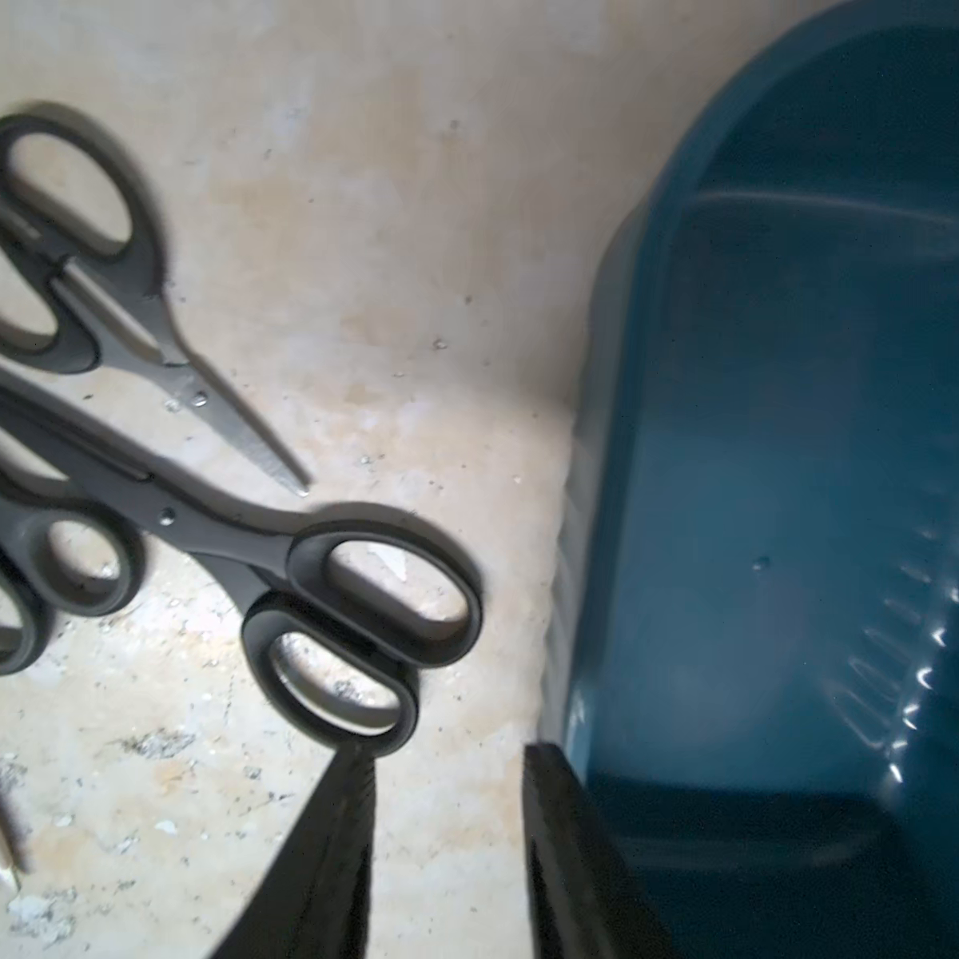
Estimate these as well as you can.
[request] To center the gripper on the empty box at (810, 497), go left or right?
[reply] right
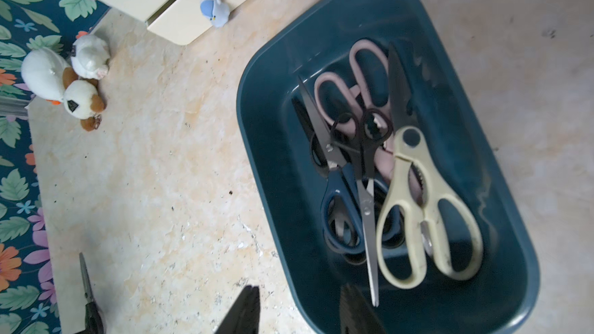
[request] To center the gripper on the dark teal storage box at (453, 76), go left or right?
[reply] right
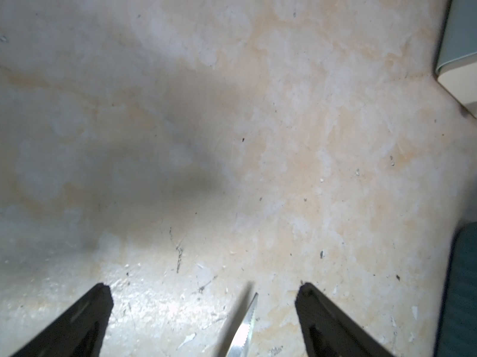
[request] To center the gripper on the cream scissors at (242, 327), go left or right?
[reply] right
